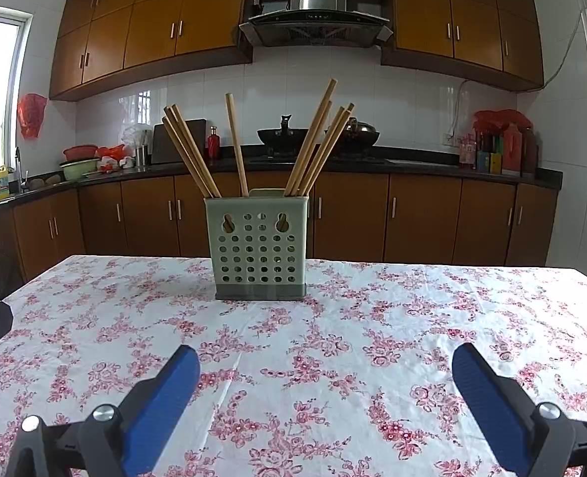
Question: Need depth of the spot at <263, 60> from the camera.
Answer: 1870 mm.

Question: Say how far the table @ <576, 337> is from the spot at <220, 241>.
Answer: Estimated: 510 mm.

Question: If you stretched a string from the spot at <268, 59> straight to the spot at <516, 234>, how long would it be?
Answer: It comes to 1968 mm.

